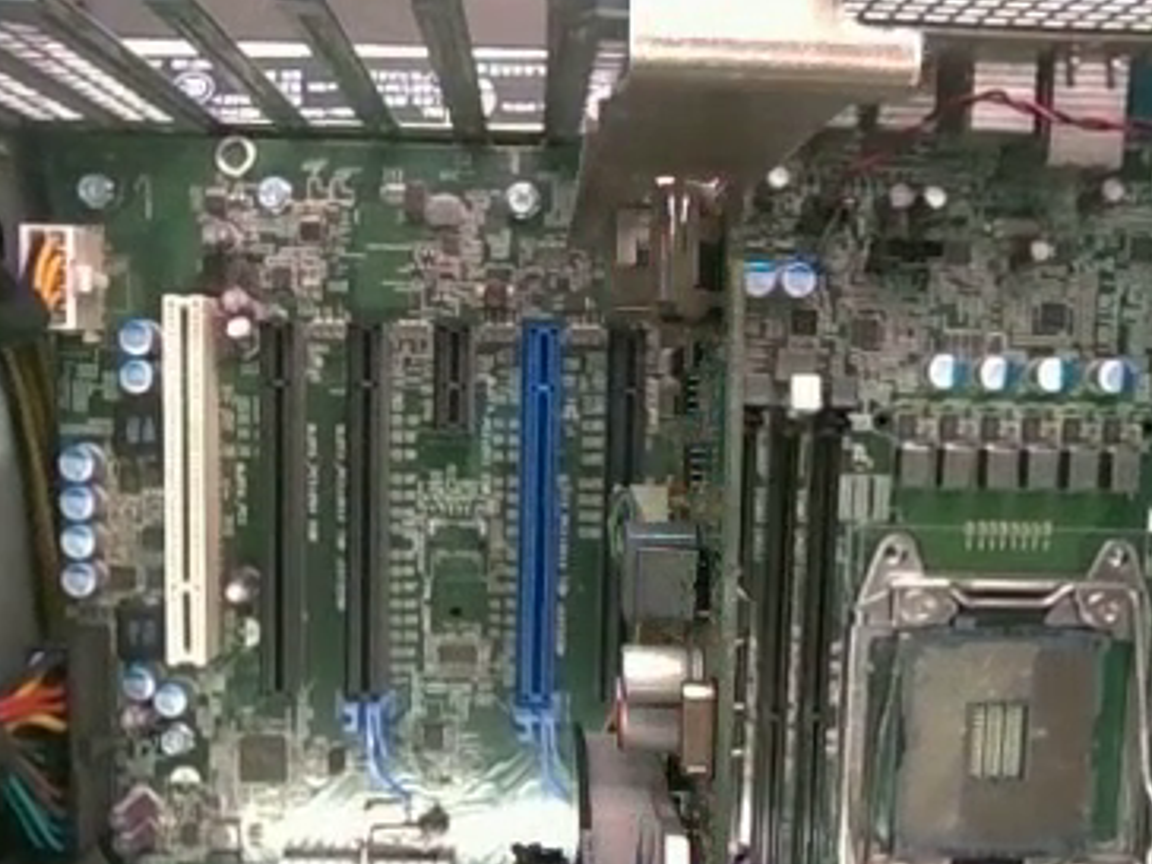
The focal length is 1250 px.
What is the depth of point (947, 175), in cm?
29.5
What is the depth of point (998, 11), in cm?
24.7
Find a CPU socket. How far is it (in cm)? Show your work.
Location: (998, 799)
Opposite edges: (843, 737), (1146, 742)
Span in the image = √((1146 - 843)² + (742 - 737)²) = 303 px
True span ≈ 7.7 cm
Depth = focal length × true span / span in the image = 1250 × 7.7 / 303 = 31.8 cm
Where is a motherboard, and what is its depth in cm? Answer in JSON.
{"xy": [928, 454], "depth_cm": 30.1}
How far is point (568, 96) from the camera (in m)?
0.24
